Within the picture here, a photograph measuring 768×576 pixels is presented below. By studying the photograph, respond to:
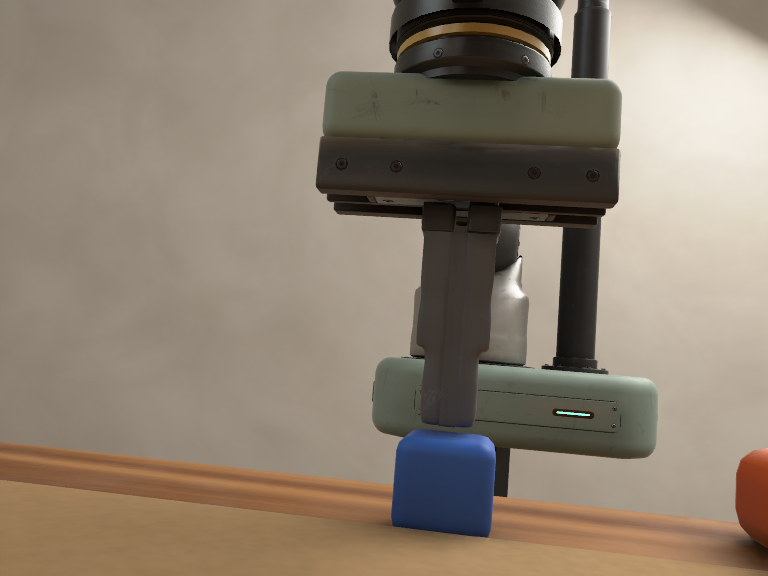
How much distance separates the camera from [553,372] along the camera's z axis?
28.92 inches

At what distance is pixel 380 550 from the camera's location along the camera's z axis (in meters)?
0.198

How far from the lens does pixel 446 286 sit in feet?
0.829

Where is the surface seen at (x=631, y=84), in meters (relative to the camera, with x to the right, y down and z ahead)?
(0.797, -0.655, 2.141)

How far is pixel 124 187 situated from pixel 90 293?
389 mm

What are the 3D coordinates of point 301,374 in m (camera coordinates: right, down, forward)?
(-0.270, 0.283, 2.175)

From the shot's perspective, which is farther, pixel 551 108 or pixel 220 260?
pixel 220 260

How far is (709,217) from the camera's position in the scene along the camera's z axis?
206.0cm

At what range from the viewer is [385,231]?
219.4 cm

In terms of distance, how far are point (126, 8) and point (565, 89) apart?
2581mm

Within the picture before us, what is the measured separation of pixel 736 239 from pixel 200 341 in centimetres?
174.1

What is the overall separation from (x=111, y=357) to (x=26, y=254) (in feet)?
1.639

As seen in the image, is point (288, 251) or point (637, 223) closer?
point (637, 223)

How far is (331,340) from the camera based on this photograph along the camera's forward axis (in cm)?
217.4

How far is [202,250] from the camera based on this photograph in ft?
7.455

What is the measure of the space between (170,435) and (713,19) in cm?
222.4

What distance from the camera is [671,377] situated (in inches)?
79.48

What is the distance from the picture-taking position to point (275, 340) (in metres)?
2.200

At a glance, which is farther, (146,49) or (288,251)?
(146,49)

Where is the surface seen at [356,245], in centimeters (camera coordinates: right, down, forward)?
(-9.1, -14.1, 220.1)

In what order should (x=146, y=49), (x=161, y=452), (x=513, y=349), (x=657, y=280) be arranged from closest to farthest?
(x=513, y=349)
(x=657, y=280)
(x=161, y=452)
(x=146, y=49)

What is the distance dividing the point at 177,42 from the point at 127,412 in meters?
1.311

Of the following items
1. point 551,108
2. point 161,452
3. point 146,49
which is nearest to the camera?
point 551,108
